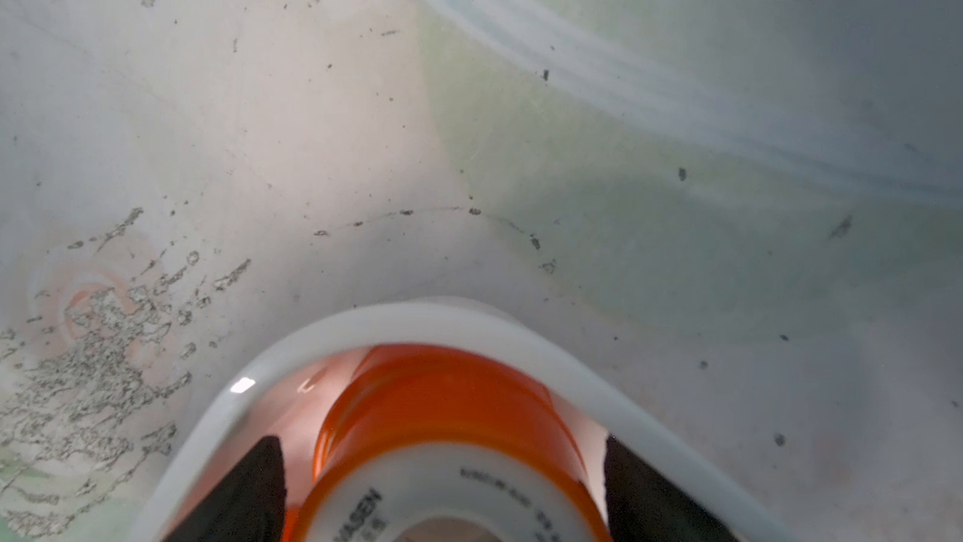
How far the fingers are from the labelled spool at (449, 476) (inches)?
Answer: 0.9 inches.
